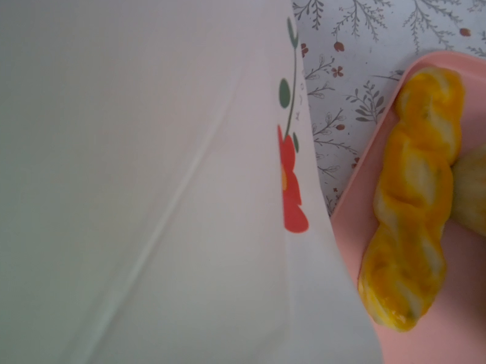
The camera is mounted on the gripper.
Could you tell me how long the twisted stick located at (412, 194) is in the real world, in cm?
Roughly 19.8 centimeters.
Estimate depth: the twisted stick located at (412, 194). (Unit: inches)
That's 6.4 inches.
